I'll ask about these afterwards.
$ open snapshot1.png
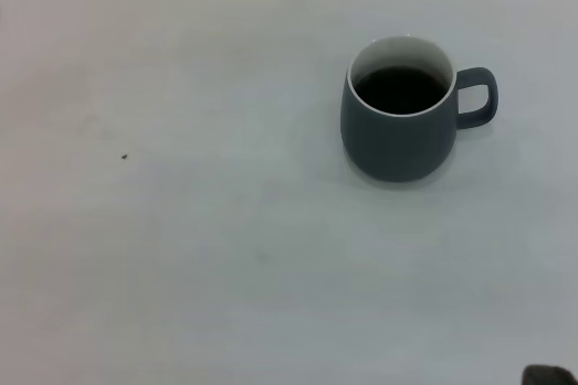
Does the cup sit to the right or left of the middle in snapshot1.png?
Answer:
right
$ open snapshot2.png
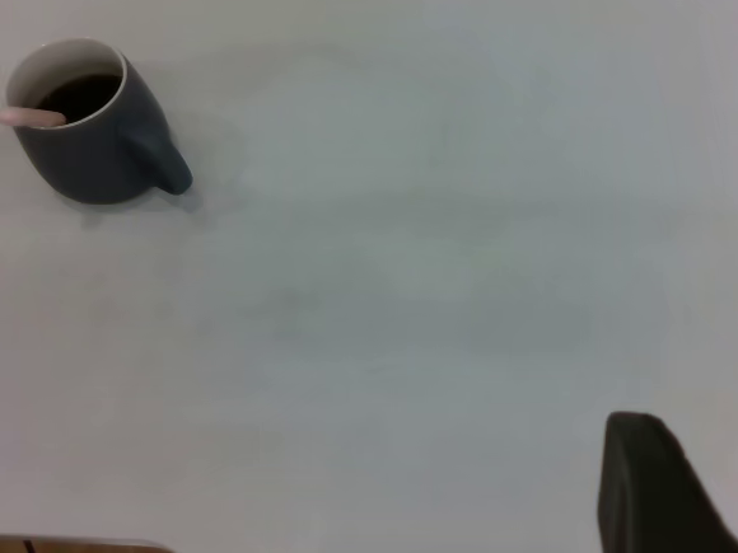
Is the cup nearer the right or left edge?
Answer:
left
